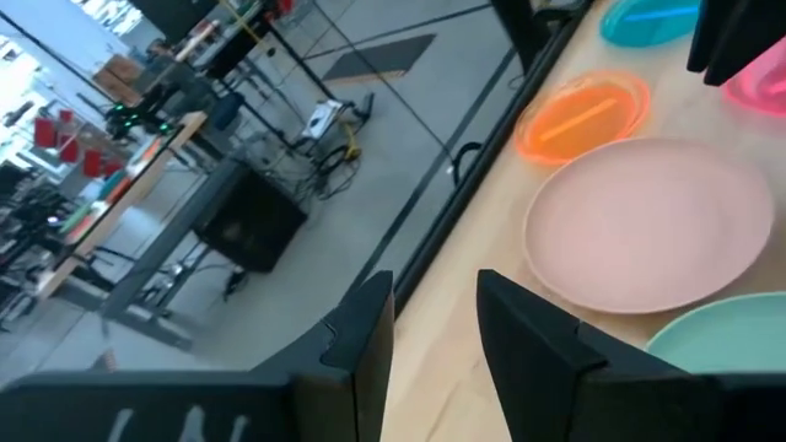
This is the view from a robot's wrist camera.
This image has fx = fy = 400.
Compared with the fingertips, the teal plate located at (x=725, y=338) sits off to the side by 224 mm right.
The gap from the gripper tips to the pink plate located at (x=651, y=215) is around 355 mm.
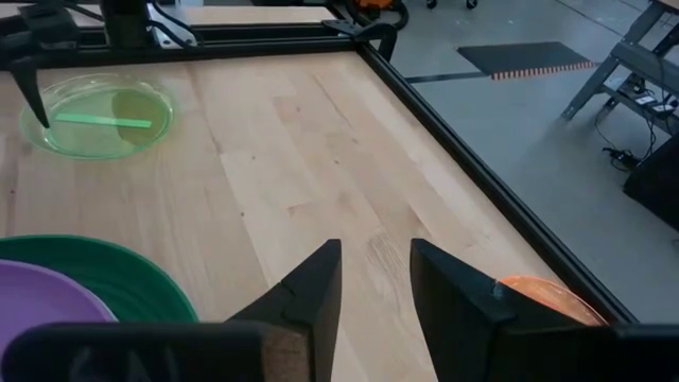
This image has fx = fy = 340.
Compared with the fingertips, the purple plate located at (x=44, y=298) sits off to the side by 178 mm left.
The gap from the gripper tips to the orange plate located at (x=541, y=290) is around 316 mm.
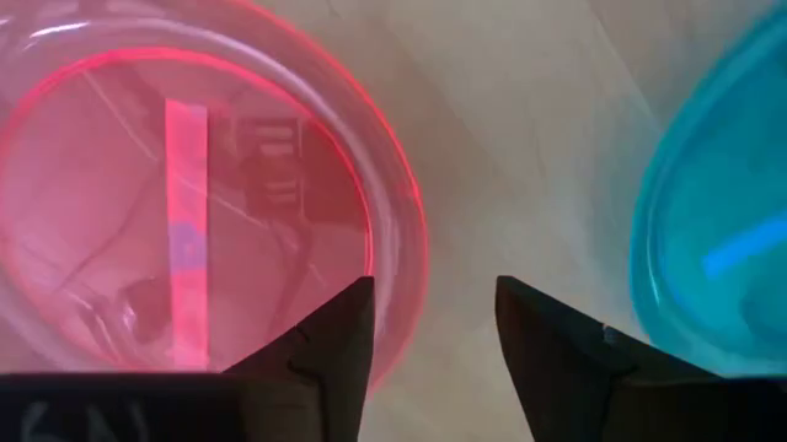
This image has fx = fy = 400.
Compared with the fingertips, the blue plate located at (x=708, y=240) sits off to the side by 87 mm right.
